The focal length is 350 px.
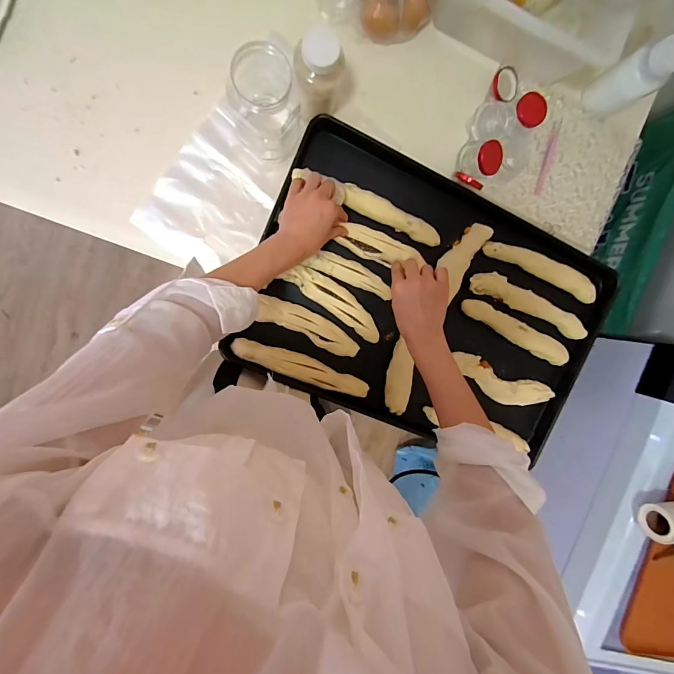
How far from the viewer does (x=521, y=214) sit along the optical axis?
59.9 centimetres

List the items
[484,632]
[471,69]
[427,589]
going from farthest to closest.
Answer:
[471,69] > [484,632] > [427,589]

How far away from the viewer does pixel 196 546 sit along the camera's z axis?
0.527ft

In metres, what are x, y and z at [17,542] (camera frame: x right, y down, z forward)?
(-0.128, 0.082, 0.140)

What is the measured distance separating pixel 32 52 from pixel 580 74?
849 millimetres

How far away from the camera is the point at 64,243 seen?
1.218 m

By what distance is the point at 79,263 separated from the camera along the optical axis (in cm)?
124.1

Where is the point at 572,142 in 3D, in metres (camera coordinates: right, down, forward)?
(0.412, -0.340, 0.612)

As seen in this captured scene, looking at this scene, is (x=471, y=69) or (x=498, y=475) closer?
(x=498, y=475)

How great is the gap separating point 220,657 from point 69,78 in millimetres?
688

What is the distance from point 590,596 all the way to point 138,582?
889 mm

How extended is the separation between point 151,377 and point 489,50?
2.276ft

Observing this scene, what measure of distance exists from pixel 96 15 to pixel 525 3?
61.0 cm

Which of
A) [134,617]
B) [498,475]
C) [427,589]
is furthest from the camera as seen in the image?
[498,475]

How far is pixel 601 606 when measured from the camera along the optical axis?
666mm

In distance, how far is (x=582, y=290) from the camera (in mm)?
619

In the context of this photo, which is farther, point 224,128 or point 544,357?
point 544,357

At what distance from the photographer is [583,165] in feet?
2.018

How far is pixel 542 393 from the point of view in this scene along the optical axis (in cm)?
61.9

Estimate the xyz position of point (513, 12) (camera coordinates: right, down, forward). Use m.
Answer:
(0.239, -0.440, 0.475)

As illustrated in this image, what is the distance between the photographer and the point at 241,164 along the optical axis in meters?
0.536

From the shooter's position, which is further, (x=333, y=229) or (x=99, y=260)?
(x=99, y=260)

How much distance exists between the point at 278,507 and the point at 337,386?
0.366 meters
